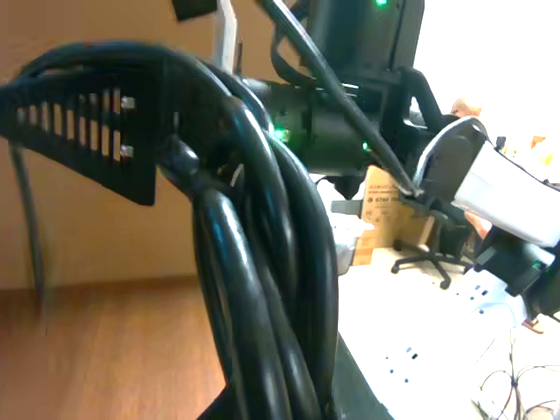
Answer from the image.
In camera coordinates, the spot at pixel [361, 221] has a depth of 268 centimeters.
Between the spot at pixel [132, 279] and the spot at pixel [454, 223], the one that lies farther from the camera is the spot at pixel [454, 223].
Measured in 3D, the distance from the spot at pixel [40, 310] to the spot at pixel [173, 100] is 77 centimeters.
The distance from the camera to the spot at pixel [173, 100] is 16 centimeters.
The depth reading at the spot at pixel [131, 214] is 83 centimeters.
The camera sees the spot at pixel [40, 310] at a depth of 76 centimeters.
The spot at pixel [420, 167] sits 25 centimeters from the camera.
